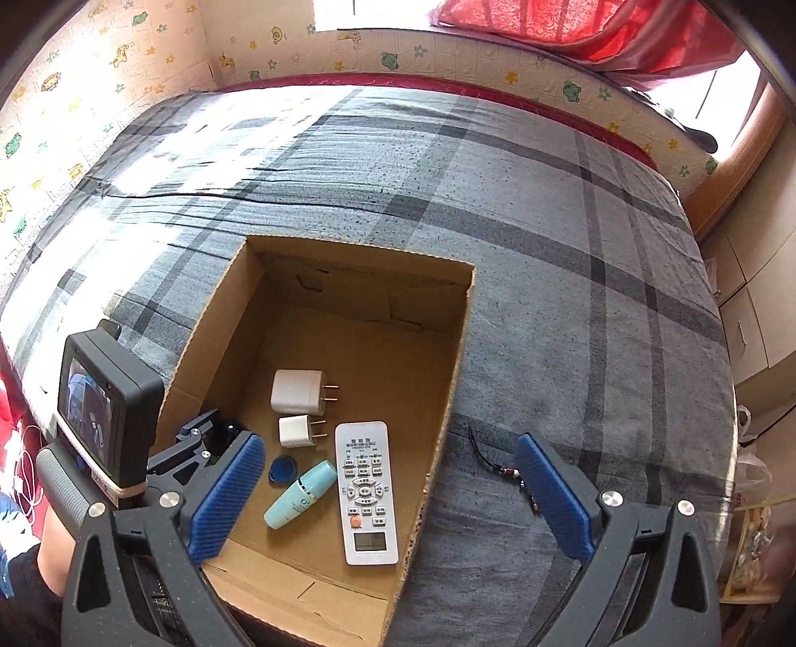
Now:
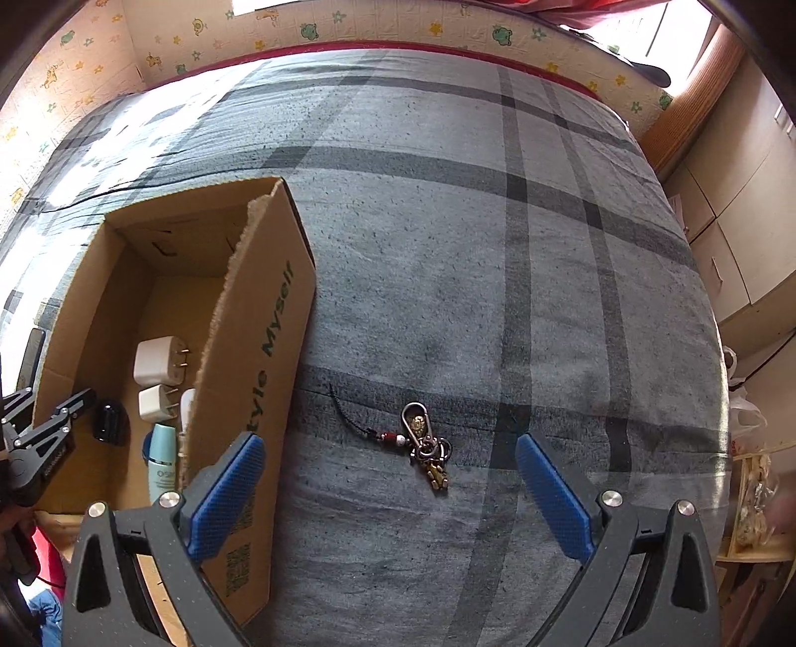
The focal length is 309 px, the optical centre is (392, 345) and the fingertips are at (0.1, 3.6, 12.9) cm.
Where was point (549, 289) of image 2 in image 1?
[618, 364]
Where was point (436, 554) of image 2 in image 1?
[530, 559]
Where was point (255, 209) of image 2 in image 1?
[469, 297]
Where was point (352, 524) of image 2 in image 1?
[474, 537]
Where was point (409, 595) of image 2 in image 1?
[507, 592]
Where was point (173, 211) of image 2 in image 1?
[351, 260]
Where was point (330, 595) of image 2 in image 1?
[448, 595]
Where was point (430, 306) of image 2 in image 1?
[539, 372]
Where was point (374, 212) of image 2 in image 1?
[495, 282]
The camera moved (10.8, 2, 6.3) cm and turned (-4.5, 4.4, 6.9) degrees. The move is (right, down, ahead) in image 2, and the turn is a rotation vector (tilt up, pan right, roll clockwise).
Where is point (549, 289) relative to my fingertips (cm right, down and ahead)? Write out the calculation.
Match in image 1: (618, 364)
Lens distortion: too large to triangulate
Estimated depth ~ 27.4 cm
Right of the camera ~ 15.6 cm
Down from the camera ~ -5.5 cm
From the fingertips = (right, down, depth) - fingertips = (15.6, -5.5, 27.4) - (0.1, 3.6, 12.9) = (15.5, -9.1, 14.5) cm
Is that point where the fingertips would close? no
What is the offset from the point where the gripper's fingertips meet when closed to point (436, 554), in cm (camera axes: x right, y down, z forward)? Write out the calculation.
Match in image 1: (530, 559)
Lens distortion: too large to triangulate
Estimated depth ~ 19.0 cm
Right of the camera ~ 3.2 cm
Down from the camera ~ 15.6 cm
From the fingertips = (right, down, depth) - fingertips = (3.2, 15.6, 19.0) - (0.1, 3.6, 12.9) = (3.1, 12.0, 6.1) cm
Is that point where the fingertips would close? no
